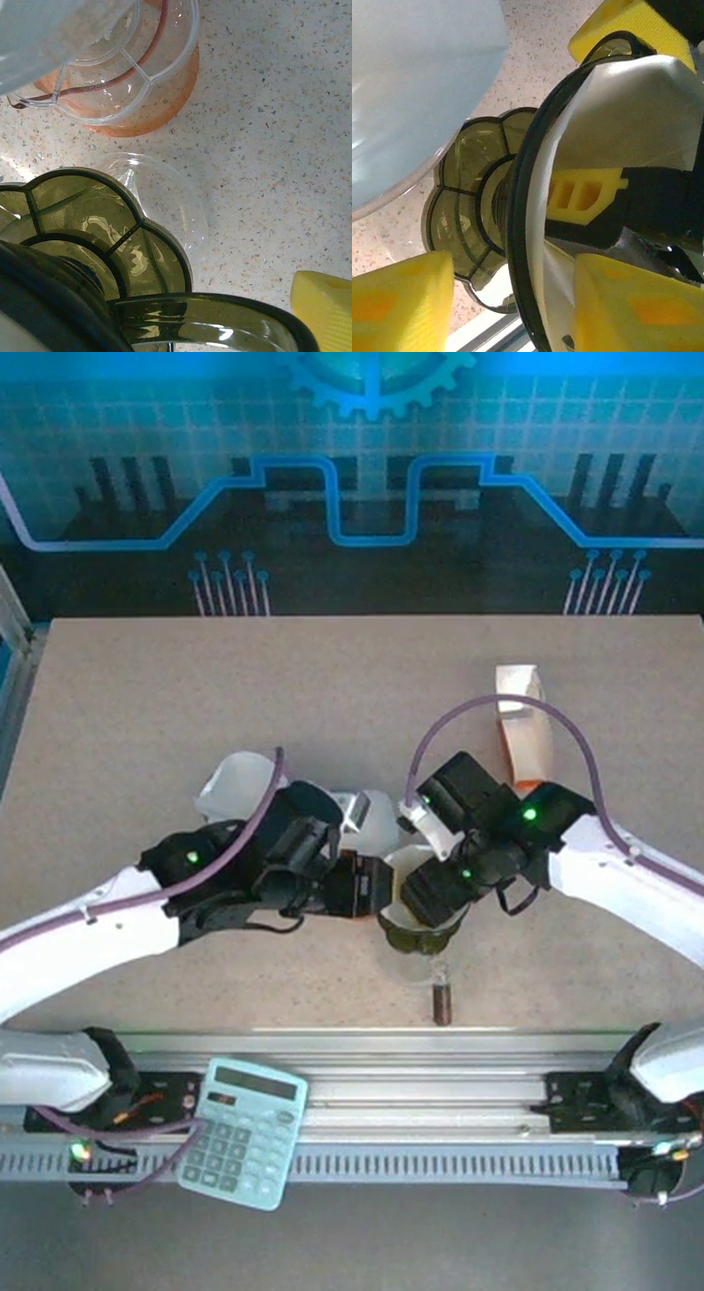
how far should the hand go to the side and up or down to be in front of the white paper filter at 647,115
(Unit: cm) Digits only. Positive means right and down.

(4.6, -2.4)

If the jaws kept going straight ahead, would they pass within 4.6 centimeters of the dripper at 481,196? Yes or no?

yes

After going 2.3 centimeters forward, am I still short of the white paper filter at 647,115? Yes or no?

yes

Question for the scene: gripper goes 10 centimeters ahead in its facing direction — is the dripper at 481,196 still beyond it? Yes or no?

no

